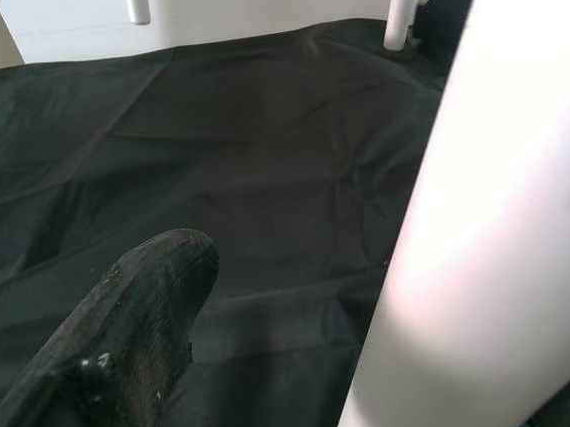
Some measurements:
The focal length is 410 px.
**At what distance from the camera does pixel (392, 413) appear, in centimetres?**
The range from the camera to pixel (392, 413) is 7.8 cm.

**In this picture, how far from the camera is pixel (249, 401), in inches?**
In this image, the depth of pixel (249, 401) is roughly 5.3 in.

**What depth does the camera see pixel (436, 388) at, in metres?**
The camera is separated from pixel (436, 388) by 0.067 m.

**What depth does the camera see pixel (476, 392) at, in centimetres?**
Pixel (476, 392) is at a depth of 6.4 cm.

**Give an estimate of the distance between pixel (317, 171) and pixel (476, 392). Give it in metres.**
Measured point to point, pixel (317, 171) and pixel (476, 392) are 0.189 m apart.

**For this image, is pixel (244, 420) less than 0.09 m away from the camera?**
No.

